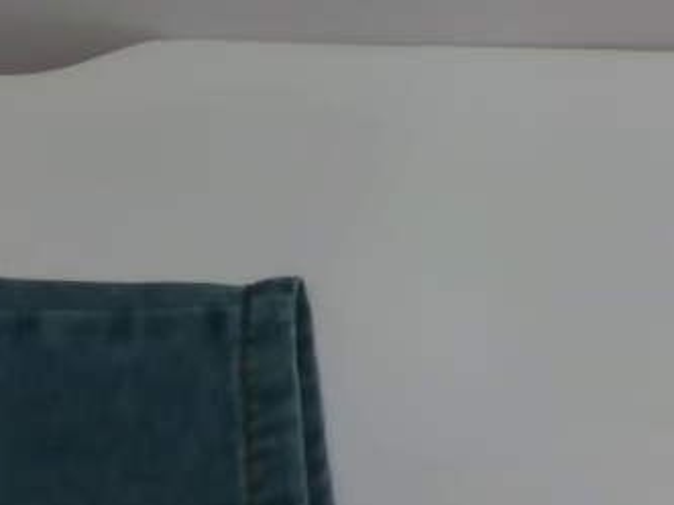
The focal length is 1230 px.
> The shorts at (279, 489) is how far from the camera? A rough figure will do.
Roughly 0.34 m
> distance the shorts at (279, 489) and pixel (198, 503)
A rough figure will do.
Roughly 0.02 m
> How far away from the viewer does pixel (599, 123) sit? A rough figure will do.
Roughly 0.45 m
